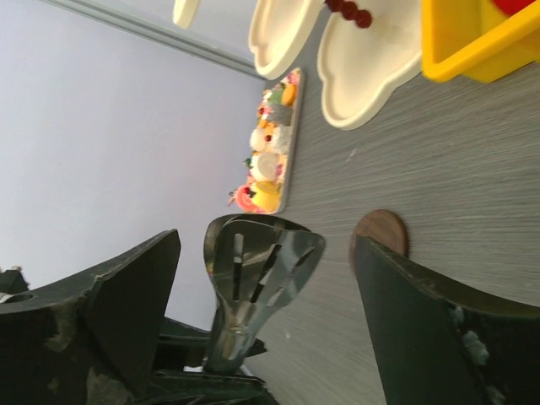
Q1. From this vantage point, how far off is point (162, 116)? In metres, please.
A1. About 0.84 m

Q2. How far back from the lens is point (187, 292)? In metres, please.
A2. About 0.84 m

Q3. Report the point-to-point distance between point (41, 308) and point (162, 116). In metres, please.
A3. About 0.85 m

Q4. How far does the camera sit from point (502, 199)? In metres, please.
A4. About 0.25 m

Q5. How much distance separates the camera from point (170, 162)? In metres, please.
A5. About 0.84 m

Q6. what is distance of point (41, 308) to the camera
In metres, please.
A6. About 0.06 m

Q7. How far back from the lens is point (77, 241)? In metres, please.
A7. About 0.75 m

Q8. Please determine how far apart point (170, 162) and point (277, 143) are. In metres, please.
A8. About 0.34 m

